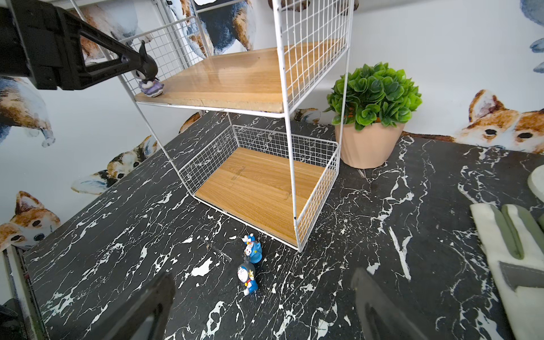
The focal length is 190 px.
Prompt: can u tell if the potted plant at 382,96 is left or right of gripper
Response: right

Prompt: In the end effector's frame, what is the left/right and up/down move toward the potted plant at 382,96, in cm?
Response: right 18.8 centimetres / up 5.4 centimetres

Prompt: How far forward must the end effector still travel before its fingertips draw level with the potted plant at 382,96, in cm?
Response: 26.4 centimetres

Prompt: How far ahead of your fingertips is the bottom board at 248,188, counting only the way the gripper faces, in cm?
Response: 32.2 centimetres

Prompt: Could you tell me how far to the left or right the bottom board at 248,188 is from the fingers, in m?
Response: left 0.041 metres

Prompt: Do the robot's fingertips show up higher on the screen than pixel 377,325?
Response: yes

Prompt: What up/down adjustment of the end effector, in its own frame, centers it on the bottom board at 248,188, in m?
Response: down 0.144 metres

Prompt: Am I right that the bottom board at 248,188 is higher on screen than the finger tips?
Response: yes

